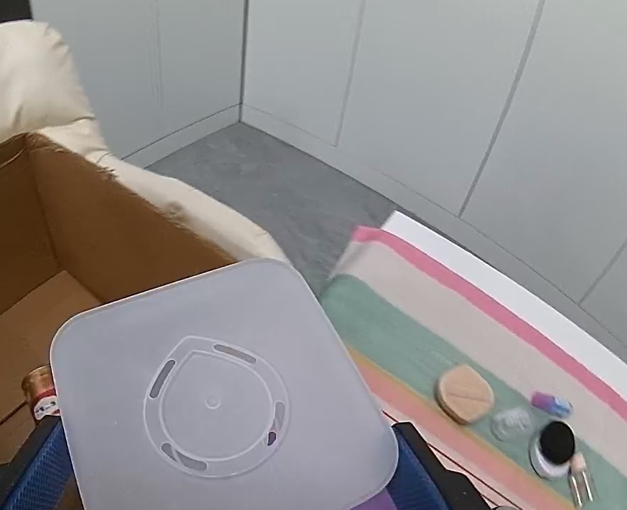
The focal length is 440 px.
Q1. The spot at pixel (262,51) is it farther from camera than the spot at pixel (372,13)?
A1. yes

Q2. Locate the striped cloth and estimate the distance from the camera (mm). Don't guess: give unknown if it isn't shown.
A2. (436,356), 486mm

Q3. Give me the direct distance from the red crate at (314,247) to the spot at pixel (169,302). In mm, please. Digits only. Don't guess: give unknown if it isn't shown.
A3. unknown

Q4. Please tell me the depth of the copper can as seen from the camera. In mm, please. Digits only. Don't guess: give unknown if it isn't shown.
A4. 340

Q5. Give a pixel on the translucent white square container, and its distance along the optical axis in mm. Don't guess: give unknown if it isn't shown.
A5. (215,420), 103mm

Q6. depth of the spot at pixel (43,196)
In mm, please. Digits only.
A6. 428

